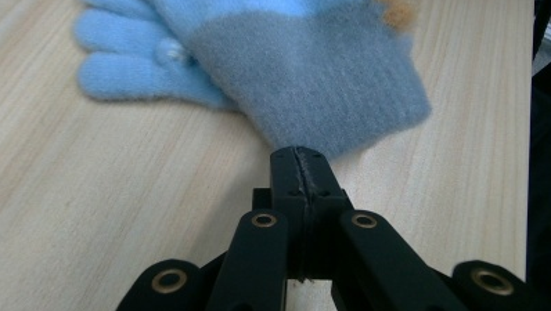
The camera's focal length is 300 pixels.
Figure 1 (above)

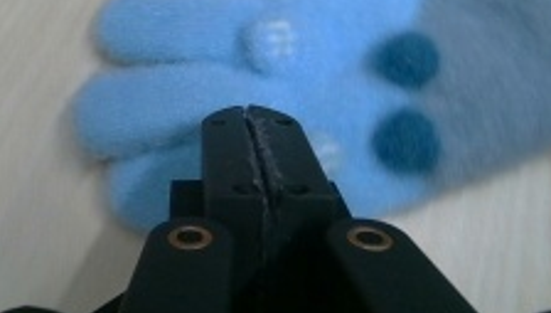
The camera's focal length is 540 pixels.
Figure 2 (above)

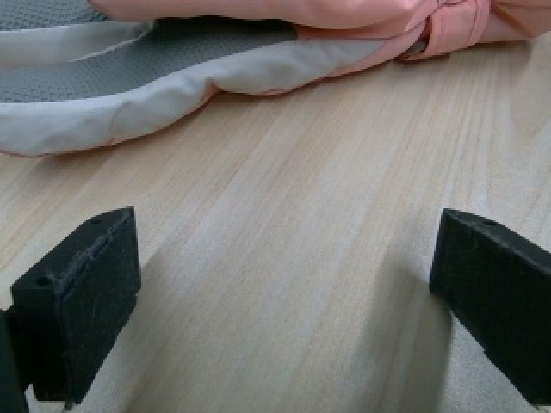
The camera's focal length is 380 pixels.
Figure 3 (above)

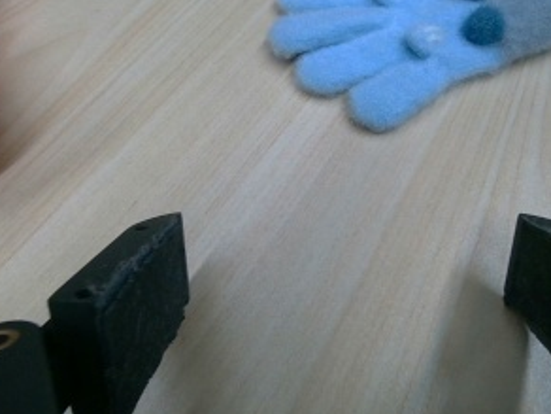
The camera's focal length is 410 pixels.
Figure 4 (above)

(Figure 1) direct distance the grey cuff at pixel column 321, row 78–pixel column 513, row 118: 109 millimeters
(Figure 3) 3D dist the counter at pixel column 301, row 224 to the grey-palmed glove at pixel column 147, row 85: 61 millimeters
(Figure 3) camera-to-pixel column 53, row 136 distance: 100 millimeters
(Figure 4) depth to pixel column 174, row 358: 99 millimeters
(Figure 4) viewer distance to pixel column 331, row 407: 91 millimeters
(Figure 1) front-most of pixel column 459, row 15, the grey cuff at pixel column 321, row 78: the grey cuff at pixel column 321, row 78
